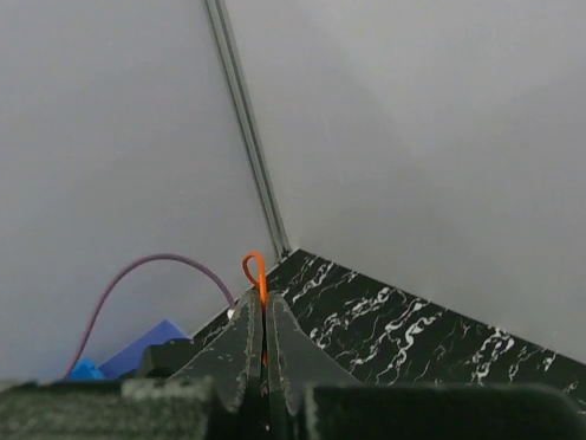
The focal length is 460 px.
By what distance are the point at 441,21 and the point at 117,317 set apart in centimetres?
76.6

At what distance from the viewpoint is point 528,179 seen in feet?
2.146

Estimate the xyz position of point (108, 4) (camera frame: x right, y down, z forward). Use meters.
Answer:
(-0.303, -0.353, 0.754)

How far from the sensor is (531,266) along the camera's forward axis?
2.398 ft

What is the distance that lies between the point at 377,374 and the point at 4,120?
0.737 m

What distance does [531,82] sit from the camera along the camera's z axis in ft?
1.921

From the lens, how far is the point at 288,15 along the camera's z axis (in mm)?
786

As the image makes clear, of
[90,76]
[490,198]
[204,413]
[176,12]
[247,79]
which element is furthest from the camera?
[247,79]

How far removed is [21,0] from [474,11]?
24.71 inches

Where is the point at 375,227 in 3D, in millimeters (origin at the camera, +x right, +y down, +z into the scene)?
(162, 16, 928)

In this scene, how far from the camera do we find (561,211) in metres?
0.647

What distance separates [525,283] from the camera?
755mm

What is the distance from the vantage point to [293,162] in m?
0.994

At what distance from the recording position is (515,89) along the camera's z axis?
0.602 metres

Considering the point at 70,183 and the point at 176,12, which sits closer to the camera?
the point at 70,183

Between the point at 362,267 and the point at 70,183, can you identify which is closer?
the point at 70,183

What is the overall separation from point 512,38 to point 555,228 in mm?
270

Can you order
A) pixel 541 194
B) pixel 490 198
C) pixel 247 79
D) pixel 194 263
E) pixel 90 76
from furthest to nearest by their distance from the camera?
pixel 194 263 > pixel 247 79 > pixel 90 76 > pixel 490 198 > pixel 541 194

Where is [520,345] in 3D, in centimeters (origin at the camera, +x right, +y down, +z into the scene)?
(39.1, 21.7, 80.3)

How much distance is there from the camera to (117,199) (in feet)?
2.789

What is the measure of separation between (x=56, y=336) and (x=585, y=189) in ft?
2.889

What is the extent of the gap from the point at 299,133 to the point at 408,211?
263 millimetres

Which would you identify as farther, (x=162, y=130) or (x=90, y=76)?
(x=162, y=130)
